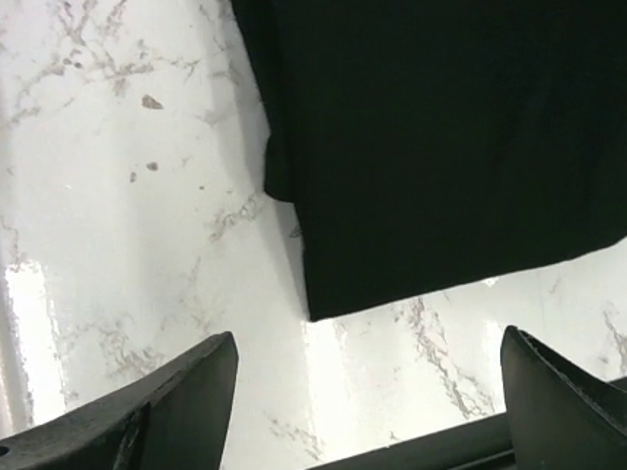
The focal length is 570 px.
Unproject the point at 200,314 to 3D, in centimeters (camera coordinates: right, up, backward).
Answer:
(-6.2, -4.4, -32.0)

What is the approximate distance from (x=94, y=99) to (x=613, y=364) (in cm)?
38.7

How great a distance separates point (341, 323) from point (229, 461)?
10.1 centimetres

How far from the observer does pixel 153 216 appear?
316mm

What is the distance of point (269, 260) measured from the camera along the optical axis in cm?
33.3

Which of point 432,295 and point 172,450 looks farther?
point 432,295

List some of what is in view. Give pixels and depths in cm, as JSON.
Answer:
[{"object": "black t-shirt", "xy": [452, 111], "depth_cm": 34.9}]

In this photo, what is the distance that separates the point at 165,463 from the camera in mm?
99

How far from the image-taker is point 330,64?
335 millimetres

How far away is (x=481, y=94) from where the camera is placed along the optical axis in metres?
0.357

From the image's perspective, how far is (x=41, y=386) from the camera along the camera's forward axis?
0.296 m

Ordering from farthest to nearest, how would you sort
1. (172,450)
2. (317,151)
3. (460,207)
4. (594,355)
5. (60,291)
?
1. (594,355)
2. (460,207)
3. (317,151)
4. (60,291)
5. (172,450)

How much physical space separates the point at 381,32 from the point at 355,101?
5.0 centimetres

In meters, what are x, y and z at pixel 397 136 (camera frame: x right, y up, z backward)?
(0.050, 0.058, -0.339)

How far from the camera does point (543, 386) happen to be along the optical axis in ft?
0.350

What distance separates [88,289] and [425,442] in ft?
0.724

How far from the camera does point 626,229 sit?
397 millimetres

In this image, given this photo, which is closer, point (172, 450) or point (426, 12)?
point (172, 450)
